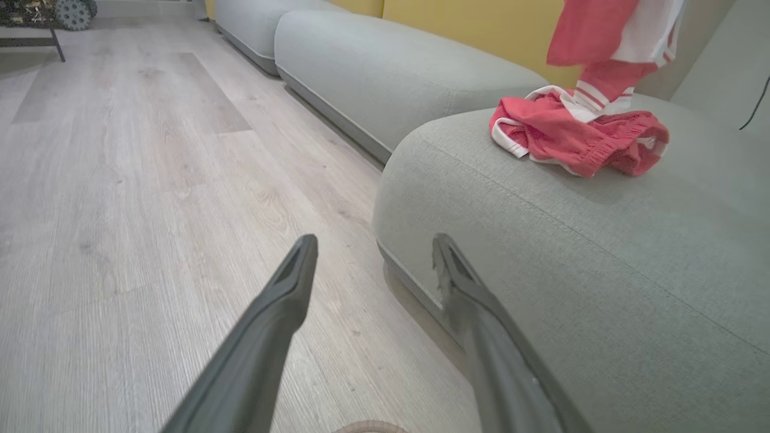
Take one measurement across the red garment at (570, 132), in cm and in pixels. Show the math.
Physical size: about 21.5 cm
Opposite edges: (495, 112), (660, 156)
Size in the image = sqrt((660 - 495)^2 + (156 - 112)^2) = 171 px
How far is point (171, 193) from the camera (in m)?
0.783
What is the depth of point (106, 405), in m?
0.400
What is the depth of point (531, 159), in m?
0.399
